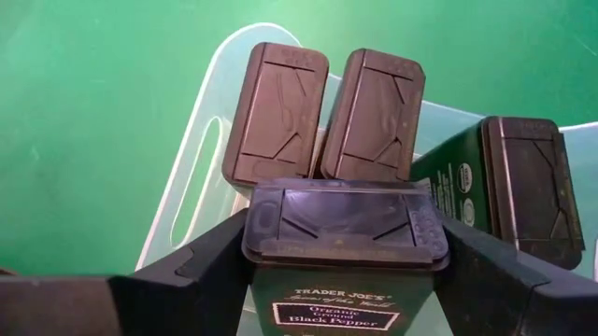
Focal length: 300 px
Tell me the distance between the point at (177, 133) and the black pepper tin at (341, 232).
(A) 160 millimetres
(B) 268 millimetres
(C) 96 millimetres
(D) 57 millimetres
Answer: (A)
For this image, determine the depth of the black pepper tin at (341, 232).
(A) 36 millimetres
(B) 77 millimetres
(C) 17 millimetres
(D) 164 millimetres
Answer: (B)
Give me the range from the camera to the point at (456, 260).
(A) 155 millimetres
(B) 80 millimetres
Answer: (B)
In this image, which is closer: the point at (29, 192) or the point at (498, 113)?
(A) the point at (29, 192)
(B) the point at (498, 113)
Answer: (A)
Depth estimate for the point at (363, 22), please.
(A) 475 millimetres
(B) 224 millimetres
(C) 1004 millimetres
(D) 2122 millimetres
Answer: (B)
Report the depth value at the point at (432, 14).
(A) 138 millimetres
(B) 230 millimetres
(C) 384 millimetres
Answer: (B)
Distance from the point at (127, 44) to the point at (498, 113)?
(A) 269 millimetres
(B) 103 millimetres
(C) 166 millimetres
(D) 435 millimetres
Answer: (A)
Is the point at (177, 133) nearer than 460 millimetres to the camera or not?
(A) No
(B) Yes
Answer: (B)
